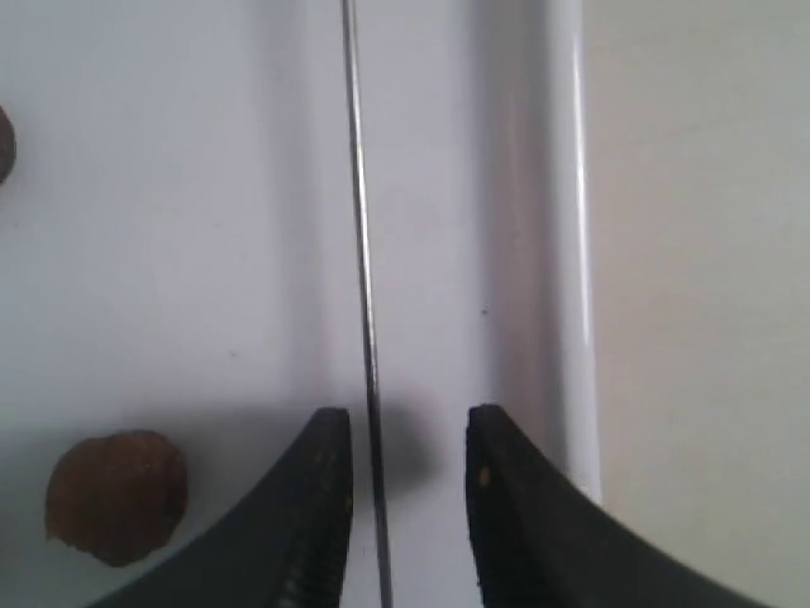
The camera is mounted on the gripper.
What is the projected distance from the fingertips to the metal skewer at (377, 480) along the approach direction?

0.009 m

What's the lateral misalignment of the metal skewer at (377, 480) relative to the jaws?

left by 0.007 m

gripper to the white tray at (179, 272) move?? left right up down fwd back
Options: right by 0.047 m, up by 0.030 m, forward by 0.020 m | left by 0.047 m, up by 0.030 m, forward by 0.020 m | right by 0.047 m, down by 0.030 m, forward by 0.020 m | left by 0.047 m, down by 0.030 m, forward by 0.020 m

left by 0.047 m, up by 0.030 m, forward by 0.020 m

